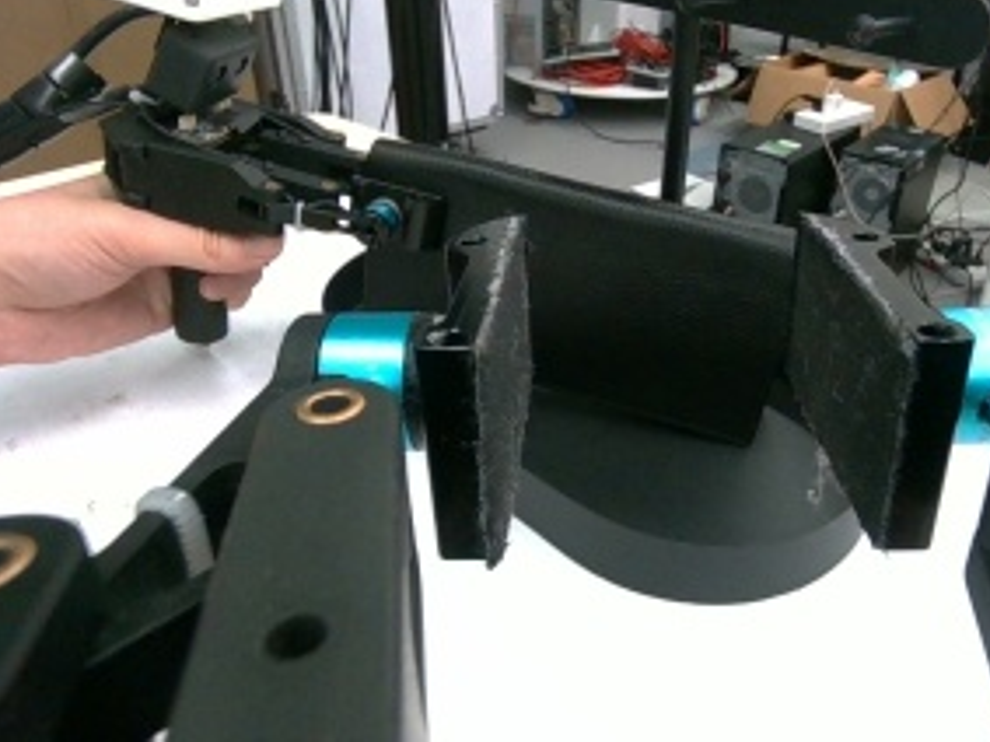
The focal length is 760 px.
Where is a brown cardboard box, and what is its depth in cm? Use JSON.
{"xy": [795, 78], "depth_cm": 256.2}
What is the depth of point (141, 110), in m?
0.30
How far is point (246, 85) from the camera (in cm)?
189.4
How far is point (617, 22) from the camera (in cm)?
315.2
